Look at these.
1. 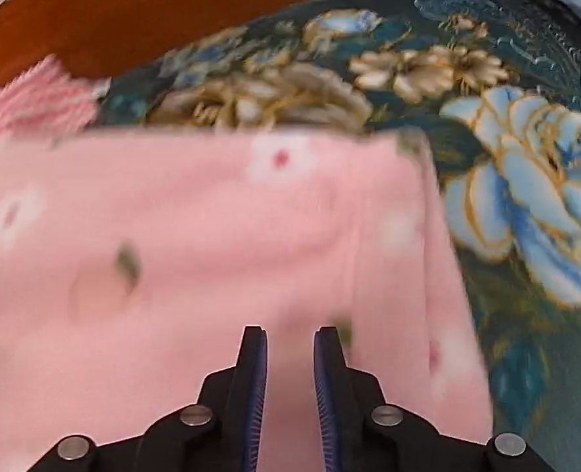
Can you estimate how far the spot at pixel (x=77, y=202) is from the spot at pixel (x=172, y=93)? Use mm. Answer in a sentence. They're about 210 mm apart.
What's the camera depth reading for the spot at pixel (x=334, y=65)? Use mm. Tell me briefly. Close to 334 mm.
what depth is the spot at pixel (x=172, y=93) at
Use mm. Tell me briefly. Maybe 339 mm.
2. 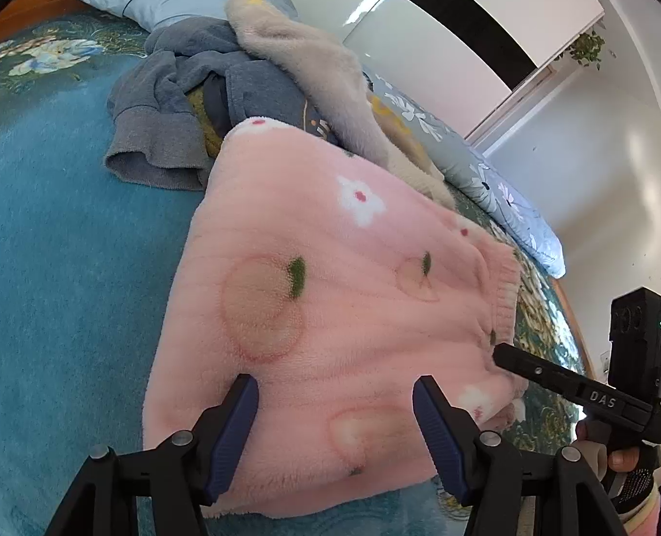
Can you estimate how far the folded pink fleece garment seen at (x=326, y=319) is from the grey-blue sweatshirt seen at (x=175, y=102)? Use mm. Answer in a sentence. The distance is about 233 mm.
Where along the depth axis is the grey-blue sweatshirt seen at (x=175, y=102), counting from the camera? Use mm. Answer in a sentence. It's 210 mm away.
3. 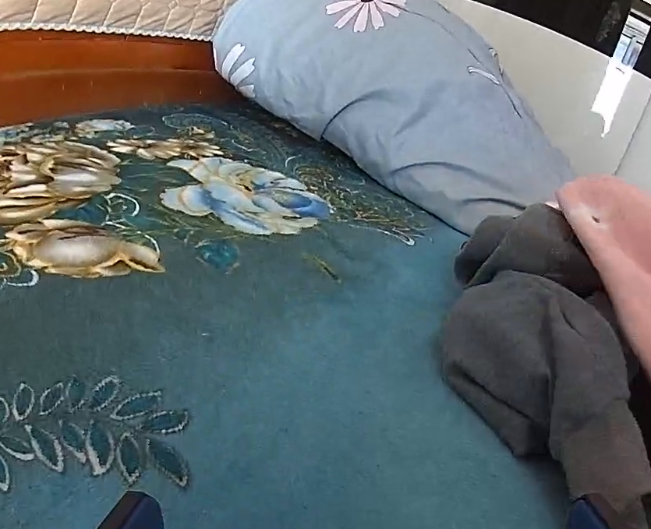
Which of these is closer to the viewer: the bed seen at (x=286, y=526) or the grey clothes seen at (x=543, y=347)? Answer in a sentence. The bed is nearer the lens.
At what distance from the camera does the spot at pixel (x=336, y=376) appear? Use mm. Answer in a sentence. It's roughly 258 mm from the lens.
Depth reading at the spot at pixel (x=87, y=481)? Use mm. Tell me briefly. 151 mm, roughly.
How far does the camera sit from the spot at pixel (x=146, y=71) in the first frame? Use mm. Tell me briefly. Somewhere near 372 mm.
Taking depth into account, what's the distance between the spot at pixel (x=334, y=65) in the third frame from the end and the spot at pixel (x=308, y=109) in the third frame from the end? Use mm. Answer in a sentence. The distance is about 67 mm.
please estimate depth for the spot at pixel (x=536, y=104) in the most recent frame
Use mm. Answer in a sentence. I'd estimate 1562 mm.
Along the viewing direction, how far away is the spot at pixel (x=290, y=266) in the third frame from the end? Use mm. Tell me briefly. Somewhere near 151 mm.
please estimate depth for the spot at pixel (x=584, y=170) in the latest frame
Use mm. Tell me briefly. Approximately 1553 mm.
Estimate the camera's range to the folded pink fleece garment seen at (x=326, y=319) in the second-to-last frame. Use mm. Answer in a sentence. It's 137 mm away.
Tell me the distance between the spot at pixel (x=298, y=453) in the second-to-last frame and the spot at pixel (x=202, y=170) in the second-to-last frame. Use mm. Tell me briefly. 216 mm
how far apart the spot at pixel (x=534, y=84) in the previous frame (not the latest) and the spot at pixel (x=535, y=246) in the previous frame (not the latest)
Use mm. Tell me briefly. Roughly 2907 mm.
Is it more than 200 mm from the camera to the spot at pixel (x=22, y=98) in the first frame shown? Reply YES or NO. YES.
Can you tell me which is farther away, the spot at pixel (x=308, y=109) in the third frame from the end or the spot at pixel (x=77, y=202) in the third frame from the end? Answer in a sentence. The spot at pixel (x=308, y=109) in the third frame from the end is more distant.
